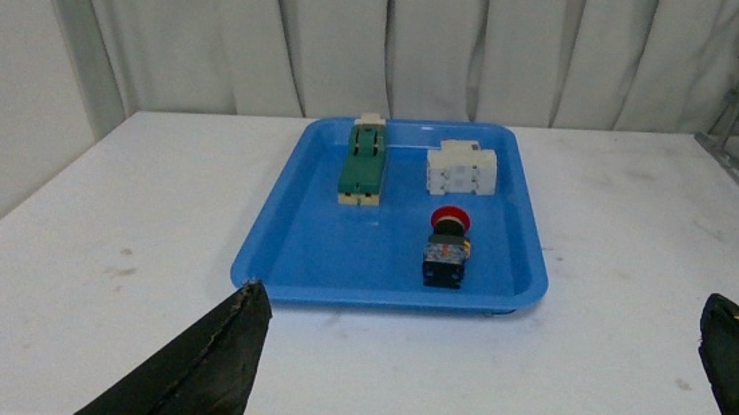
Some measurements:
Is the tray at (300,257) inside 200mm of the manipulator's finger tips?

No.

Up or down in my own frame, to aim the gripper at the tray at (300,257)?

Down.

